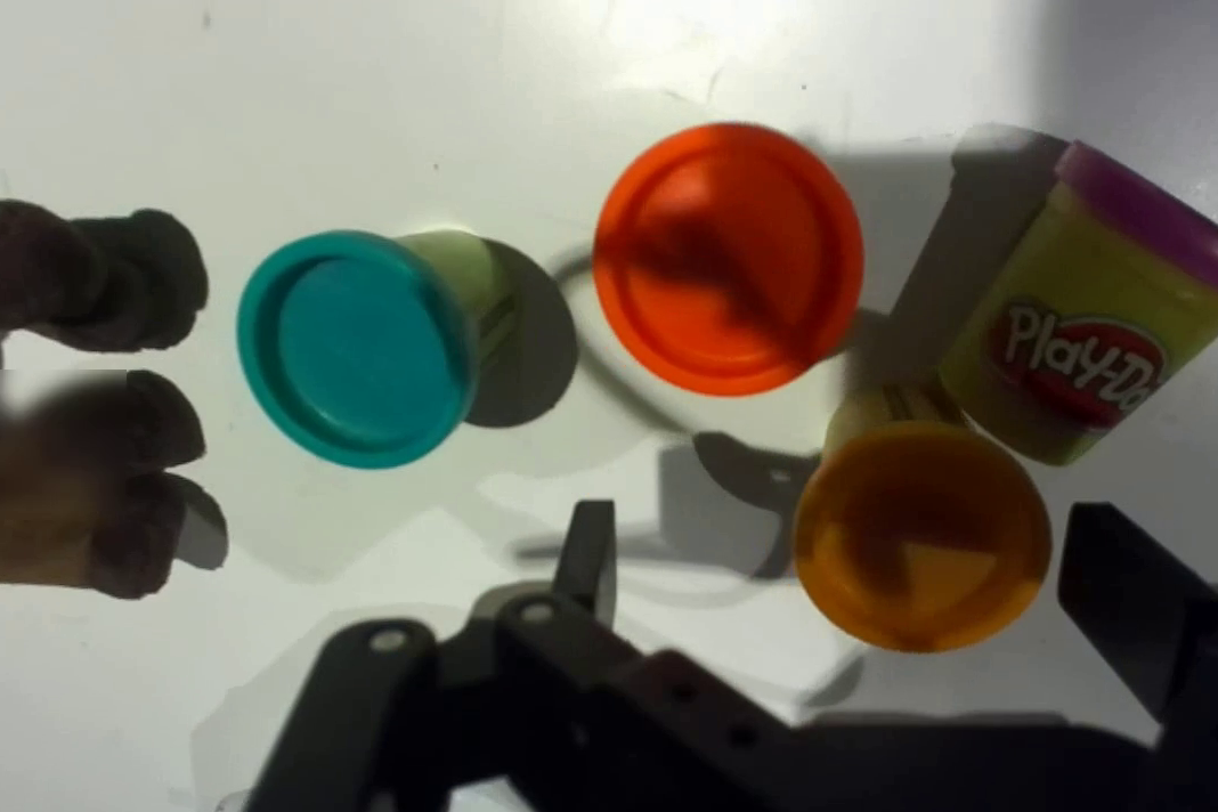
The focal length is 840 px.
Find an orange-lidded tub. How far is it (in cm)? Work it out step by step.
Location: (922, 559)
Edges: (822, 614), (997, 445)
Apparent size = √((997 - 822)² + (614 - 445)²) = 243 px
Actual size ≈ 5.1 cm
Distance from the camera = focal length × actual size / apparent size = 840 × 5.1 / 243 = 17.6 cm
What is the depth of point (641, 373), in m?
0.224
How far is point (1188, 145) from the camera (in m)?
0.185
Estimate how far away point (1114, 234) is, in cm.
15.3
